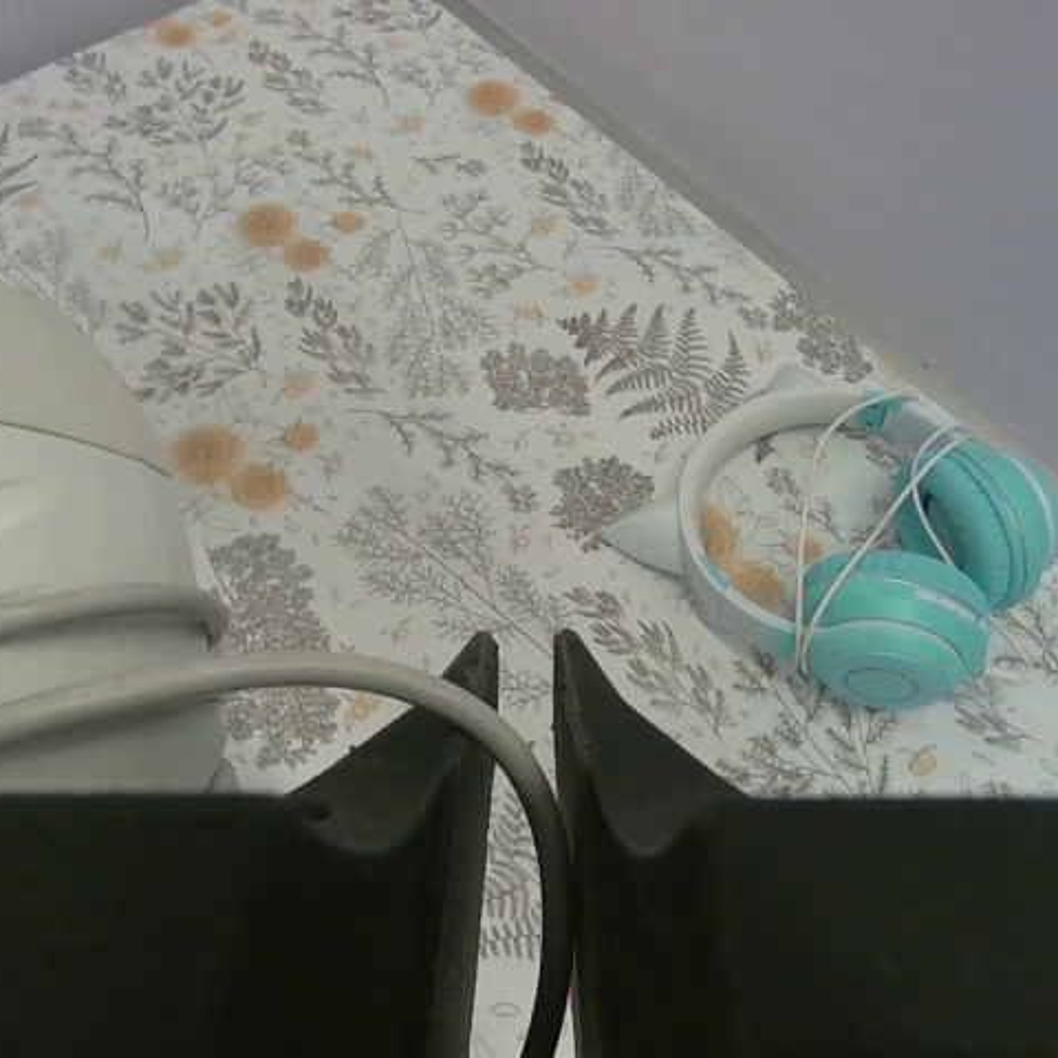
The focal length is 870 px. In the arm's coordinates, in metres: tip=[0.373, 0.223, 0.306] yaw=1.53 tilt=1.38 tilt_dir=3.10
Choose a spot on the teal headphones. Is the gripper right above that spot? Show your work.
Teal headphones: pixel (891, 629)
Spot straight below the gripper: (509, 883)
Offset right in the picture ≈ 0.168 m
Offset up in the picture ≈ 0.098 m
Picture right, in the arm's axes = (cos(yaw), sin(yaw)) = (cos(1.53), sin(1.53)) = (0.041, 0.999)
Picture up, in the arm's axes = (-sin(yaw), cos(yaw)) = (-0.999, 0.041)
Move = offset right × picture right + offset up × picture up = 0.168 × (0.041, 0.999) + 0.098 × (-0.999, 0.041) = (-0.091, 0.172) m
Target = tip + move = (0.373, 0.223) + (-0.091, 0.172) = (0.282, 0.395) m
Distance to move = √((-0.091)² + 0.172²) = 0.195 m
Lined up (within 0.02 m)? 0.195 ≥ 0.02, so no
